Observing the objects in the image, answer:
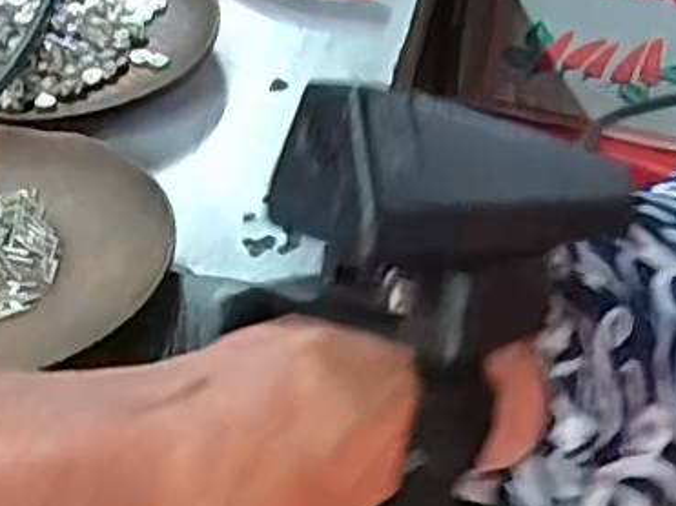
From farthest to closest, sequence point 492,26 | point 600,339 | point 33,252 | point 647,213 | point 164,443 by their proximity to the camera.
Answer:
point 492,26 → point 33,252 → point 647,213 → point 600,339 → point 164,443

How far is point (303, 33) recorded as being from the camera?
0.403m

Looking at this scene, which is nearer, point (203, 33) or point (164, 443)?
point (164, 443)

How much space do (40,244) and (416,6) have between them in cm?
20.2

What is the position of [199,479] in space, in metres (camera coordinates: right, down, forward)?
(-0.023, 0.037, 0.167)

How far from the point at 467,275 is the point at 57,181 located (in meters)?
0.177

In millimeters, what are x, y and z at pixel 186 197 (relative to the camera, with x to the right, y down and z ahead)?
(-50, -18, 338)

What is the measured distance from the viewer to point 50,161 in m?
0.327

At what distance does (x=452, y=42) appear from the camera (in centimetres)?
56.2

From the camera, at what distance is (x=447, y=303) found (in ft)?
0.616

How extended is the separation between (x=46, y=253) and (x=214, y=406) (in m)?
0.142

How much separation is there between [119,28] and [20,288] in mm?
131

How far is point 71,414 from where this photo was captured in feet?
0.551

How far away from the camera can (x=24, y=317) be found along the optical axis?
0.919 ft

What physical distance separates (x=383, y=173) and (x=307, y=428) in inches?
1.84

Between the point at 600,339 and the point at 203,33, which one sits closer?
the point at 600,339

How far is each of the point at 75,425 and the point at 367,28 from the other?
271mm

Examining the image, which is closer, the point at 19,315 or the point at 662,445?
the point at 662,445

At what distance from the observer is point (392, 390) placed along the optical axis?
19.4cm

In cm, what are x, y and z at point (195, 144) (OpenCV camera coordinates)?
(-5.0, -3.8, 36.3)

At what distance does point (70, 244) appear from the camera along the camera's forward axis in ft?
0.995

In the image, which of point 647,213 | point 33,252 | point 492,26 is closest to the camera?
point 647,213

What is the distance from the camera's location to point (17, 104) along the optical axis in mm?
351
